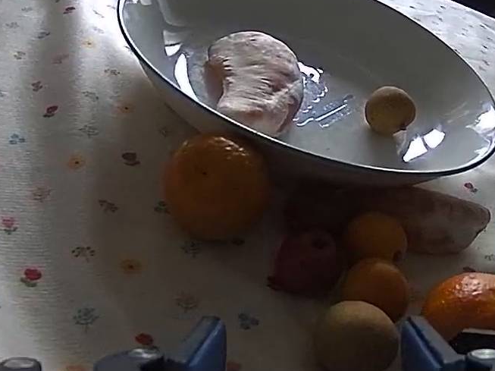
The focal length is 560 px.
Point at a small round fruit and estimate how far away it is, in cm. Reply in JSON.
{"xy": [389, 110], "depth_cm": 29.1}
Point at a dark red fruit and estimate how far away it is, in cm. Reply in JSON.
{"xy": [309, 262], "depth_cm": 20.0}
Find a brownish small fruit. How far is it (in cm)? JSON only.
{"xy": [356, 339], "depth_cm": 17.5}
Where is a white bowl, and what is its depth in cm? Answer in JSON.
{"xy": [249, 0], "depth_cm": 33.6}
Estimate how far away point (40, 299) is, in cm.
16.5
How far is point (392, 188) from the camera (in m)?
0.23
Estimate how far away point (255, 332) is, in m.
0.19
